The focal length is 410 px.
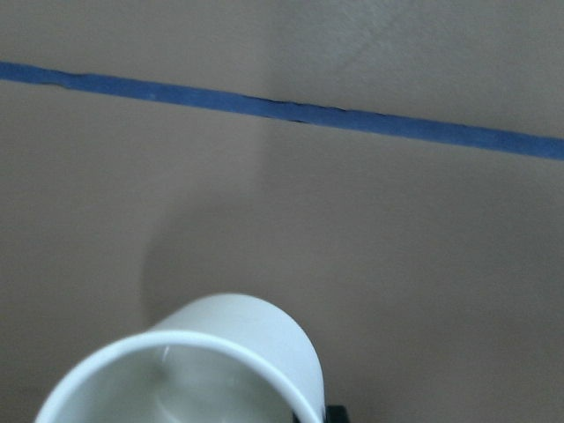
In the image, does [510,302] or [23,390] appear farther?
[23,390]

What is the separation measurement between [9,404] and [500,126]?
0.295 metres

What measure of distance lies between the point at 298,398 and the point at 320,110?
0.132m

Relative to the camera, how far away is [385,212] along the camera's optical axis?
7.91 inches

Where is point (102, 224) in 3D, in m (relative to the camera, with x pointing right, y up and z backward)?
(-0.095, -0.007, -0.216)

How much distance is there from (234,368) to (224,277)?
4.4cm

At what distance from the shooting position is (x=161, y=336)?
15.0 cm

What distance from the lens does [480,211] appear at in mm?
196

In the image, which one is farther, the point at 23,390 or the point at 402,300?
the point at 23,390

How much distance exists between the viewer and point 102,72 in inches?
8.46

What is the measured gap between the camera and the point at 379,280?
201 millimetres

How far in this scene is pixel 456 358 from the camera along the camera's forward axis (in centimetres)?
19.8

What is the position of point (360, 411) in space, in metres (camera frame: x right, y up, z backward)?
(0.039, -0.100, -0.203)

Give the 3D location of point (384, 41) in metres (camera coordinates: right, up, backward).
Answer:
(0.050, 0.083, -0.200)

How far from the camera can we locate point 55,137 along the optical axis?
8.57 inches

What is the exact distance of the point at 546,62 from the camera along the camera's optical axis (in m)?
0.193

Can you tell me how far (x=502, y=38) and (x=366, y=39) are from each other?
65 mm

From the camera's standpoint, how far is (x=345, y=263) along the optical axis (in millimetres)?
203

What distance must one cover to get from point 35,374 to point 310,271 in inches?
6.29

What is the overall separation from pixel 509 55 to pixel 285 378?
0.179 m
